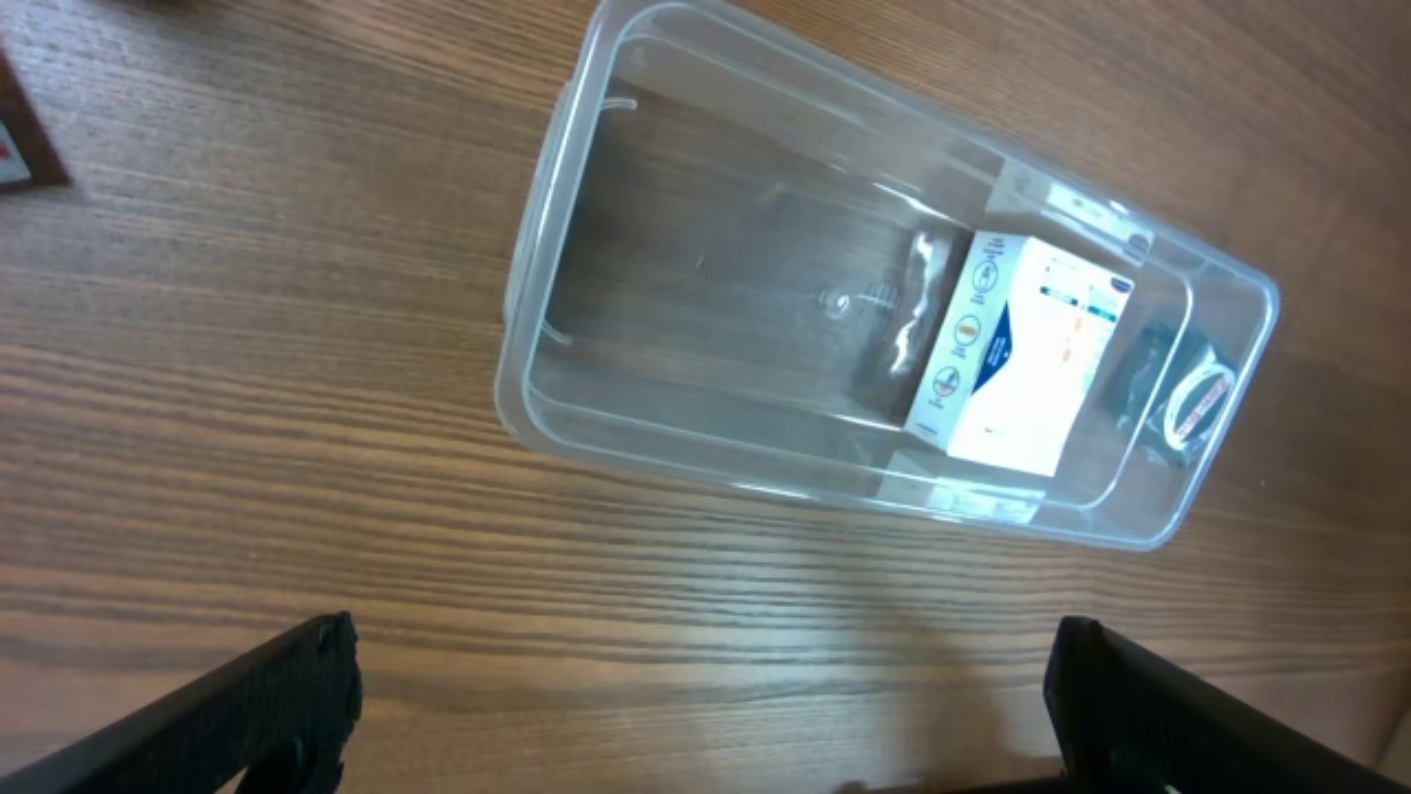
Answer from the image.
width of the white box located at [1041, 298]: 8 cm
